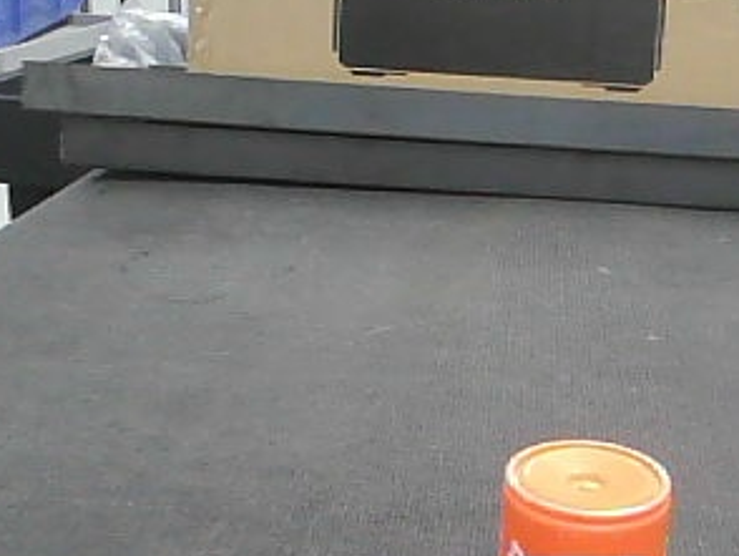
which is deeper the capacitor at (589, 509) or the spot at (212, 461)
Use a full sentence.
In this photo, of the capacitor at (589, 509) and the spot at (212, 461), the more distant one is the spot at (212, 461).
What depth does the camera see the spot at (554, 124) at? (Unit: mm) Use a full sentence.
The distance between the lens and the spot at (554, 124) is 881 mm.
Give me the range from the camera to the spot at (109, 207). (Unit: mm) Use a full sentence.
Measured from the camera, the spot at (109, 207) is 875 mm away.
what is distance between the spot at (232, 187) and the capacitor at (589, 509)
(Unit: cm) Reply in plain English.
Straight-line distance, the spot at (232, 187) to the capacitor at (589, 509): 64.0 cm.
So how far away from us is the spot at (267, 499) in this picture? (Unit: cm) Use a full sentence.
Looking through the camera, the spot at (267, 499) is about 47.9 cm away.
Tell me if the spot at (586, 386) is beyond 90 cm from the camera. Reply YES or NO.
NO.
